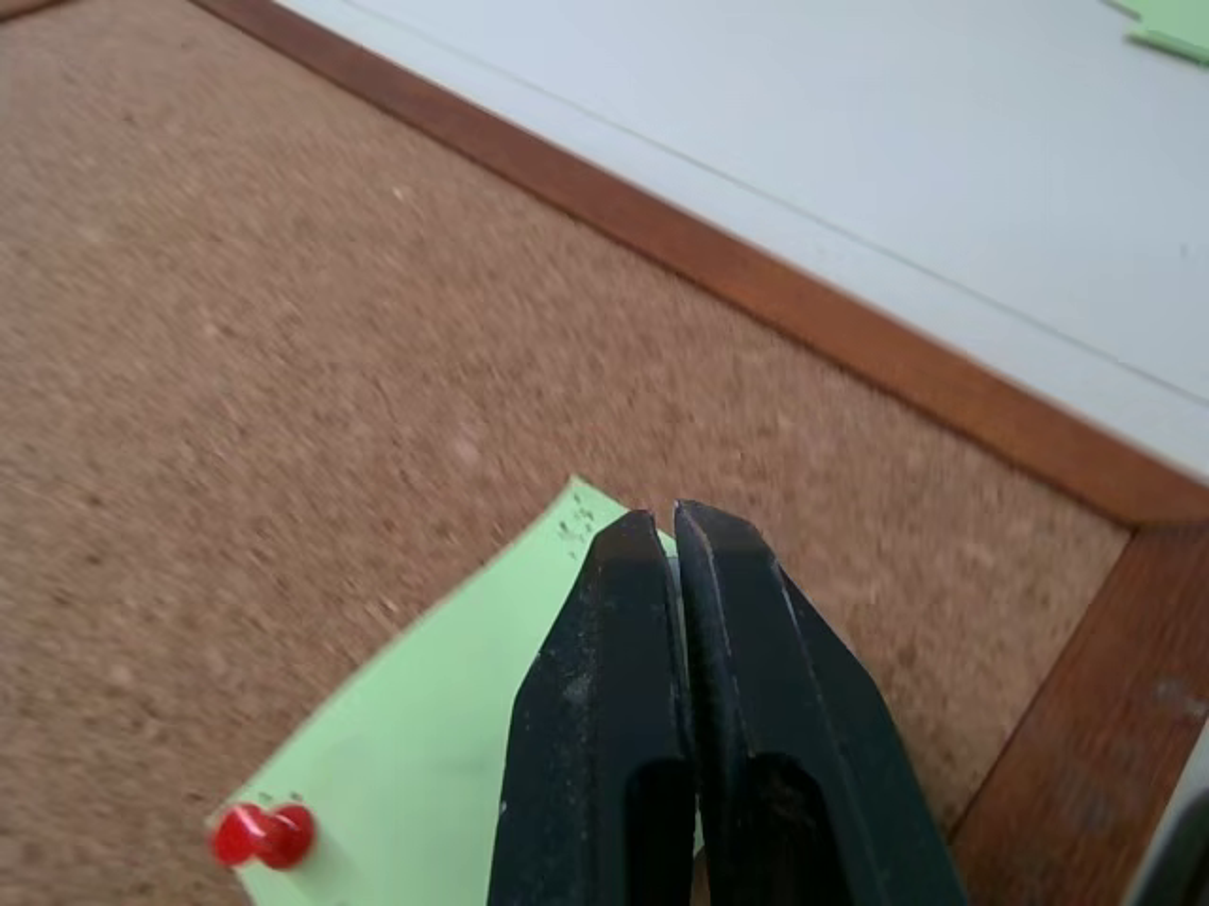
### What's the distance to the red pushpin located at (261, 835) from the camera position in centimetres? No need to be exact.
9cm

